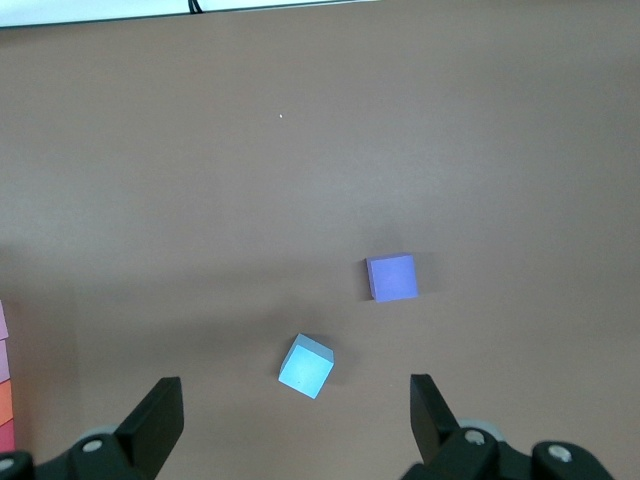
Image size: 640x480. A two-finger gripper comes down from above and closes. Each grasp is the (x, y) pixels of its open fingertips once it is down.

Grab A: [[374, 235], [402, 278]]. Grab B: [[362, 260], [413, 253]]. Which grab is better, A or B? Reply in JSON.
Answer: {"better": "B", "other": "finger_hits_object"}

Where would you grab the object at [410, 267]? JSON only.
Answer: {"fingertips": [[363, 279], [417, 271]]}

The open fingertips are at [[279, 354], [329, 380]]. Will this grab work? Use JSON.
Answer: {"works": true}

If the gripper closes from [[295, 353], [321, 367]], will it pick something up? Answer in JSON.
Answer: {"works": false, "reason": "too_narrow"}

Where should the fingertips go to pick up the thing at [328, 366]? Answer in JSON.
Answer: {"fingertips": [[277, 370], [335, 356]]}

